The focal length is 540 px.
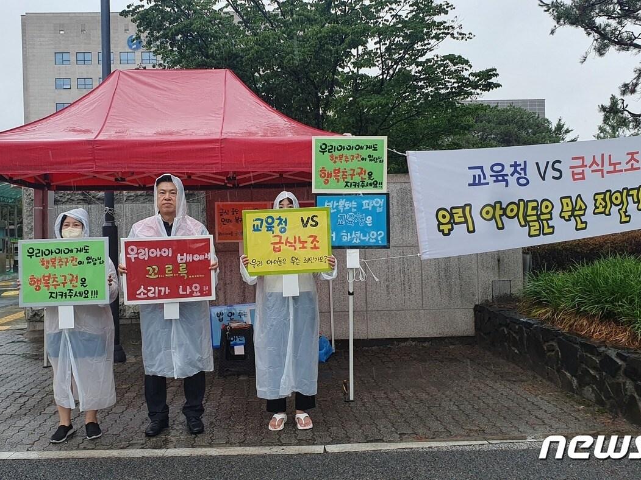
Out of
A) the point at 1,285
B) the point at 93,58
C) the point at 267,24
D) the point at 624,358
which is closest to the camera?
the point at 624,358

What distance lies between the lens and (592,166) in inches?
219

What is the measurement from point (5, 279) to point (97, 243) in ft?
58.2

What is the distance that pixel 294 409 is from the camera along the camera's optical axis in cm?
484

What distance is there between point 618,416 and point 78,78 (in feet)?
202

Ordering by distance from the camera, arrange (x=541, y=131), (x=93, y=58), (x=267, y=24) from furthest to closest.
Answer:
(x=93, y=58), (x=541, y=131), (x=267, y=24)

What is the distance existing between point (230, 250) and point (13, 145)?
299cm

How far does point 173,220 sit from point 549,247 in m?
5.59

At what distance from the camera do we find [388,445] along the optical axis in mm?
4035

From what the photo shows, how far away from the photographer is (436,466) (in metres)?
3.69

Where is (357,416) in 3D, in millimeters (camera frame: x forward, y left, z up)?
(4650, -309, -1517)

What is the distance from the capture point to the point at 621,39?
29.9ft

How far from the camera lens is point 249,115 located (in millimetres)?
5685

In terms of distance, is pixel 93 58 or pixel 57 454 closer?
pixel 57 454

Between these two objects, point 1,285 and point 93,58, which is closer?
point 1,285

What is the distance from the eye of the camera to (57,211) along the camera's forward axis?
7564mm

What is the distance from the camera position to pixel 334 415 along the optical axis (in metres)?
4.68

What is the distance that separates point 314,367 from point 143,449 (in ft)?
4.75

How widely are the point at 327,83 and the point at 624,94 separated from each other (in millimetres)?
5776

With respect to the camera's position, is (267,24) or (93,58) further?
(93,58)

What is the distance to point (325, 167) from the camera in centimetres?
488

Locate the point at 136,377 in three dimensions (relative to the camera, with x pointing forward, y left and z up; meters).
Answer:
(5.87, 2.04, -1.53)

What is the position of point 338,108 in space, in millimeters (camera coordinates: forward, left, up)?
(11657, -371, 2839)
